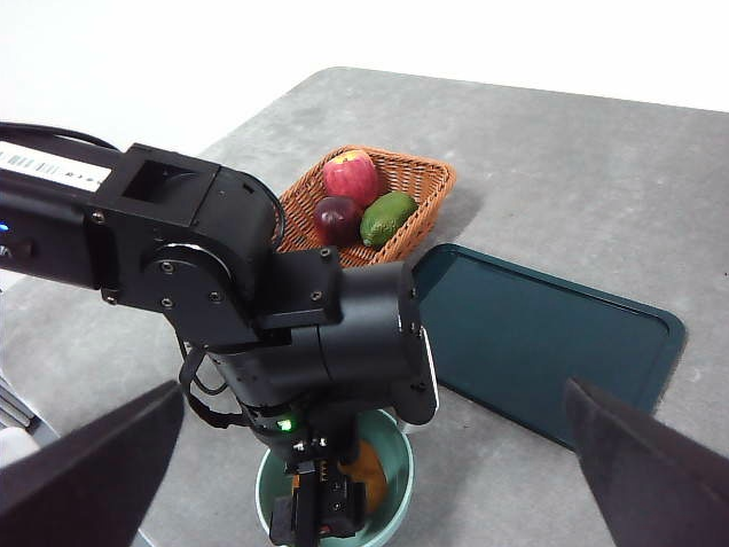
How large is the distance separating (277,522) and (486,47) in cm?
75.6

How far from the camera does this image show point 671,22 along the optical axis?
63.7 centimetres

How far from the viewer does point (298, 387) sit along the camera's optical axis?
10.72 inches

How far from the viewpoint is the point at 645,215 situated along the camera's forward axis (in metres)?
0.567

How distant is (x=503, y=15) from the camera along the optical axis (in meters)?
0.768

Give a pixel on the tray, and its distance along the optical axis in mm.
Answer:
[538, 341], 480 mm

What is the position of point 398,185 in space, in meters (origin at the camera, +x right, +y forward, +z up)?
(0.043, 0.655, 0.112)

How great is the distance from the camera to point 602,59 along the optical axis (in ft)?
2.369

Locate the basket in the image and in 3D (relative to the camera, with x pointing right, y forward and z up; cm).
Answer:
[410,181], at (5.8, 64.0, 11.4)

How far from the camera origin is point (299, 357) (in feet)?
0.849

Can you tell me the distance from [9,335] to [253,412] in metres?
0.545

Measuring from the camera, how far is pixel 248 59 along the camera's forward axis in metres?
1.015

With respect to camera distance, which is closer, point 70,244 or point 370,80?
point 70,244

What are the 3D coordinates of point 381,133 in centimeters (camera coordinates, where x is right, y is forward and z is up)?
(2.7, 82.1, 22.3)

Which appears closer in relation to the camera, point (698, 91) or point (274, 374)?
point (274, 374)

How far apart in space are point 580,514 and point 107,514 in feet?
1.215

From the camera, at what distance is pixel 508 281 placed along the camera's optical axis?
54.0 centimetres

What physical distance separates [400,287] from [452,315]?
27.9 cm

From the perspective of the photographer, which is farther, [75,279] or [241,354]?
[241,354]
